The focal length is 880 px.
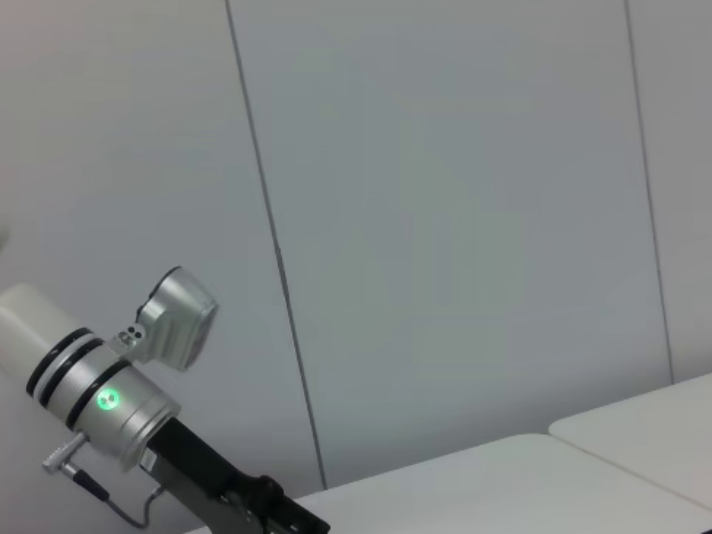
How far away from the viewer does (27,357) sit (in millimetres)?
565

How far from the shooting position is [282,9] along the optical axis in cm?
81.2

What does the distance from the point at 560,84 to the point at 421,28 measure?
0.508ft

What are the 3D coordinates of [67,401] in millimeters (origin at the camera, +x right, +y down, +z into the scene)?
(-183, 86, 560)

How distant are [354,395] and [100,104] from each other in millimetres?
368

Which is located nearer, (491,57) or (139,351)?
(139,351)

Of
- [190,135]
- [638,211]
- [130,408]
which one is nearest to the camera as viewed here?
[130,408]

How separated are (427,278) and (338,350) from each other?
4.53 inches

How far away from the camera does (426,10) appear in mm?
848

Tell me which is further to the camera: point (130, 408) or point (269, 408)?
point (269, 408)

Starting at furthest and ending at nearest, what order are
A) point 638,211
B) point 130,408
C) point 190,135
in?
point 638,211, point 190,135, point 130,408

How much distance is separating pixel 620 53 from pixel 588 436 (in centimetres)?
38.2

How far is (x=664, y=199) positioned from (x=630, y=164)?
5.6 centimetres

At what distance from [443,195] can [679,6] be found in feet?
1.00

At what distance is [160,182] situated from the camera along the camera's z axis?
80.5cm

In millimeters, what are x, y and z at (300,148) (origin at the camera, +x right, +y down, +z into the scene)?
(-52, -112, 836)

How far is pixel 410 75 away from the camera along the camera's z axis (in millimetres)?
853

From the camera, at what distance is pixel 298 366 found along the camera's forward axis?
2.844 feet

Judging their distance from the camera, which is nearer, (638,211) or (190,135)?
(190,135)

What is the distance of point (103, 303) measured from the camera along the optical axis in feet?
2.64

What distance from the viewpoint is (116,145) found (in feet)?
2.59

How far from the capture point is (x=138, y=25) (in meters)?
0.78

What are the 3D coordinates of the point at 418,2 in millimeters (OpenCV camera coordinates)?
(59, -249, 845)
